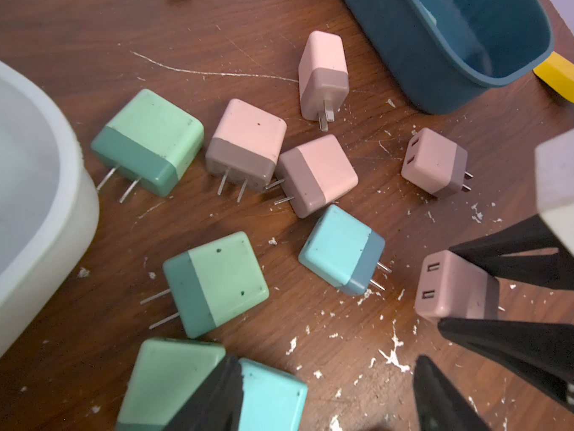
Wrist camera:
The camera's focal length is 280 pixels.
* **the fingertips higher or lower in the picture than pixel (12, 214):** Lower.
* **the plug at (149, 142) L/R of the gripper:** Left.
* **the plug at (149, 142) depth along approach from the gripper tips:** 0.092 m.
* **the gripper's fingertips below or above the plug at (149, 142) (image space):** Below.
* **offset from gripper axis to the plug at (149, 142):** 0.097 m to the left / 0.043 m up.
